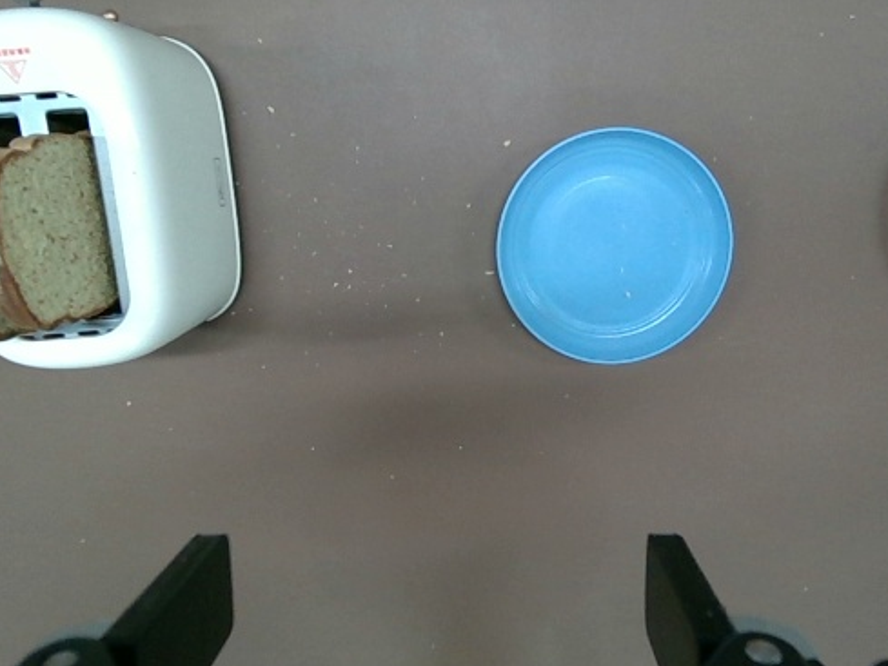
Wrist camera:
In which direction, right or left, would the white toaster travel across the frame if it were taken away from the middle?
Left.
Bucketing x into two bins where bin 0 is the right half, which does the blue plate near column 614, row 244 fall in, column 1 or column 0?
Column 0.
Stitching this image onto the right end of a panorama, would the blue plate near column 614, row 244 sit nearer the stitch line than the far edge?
No.
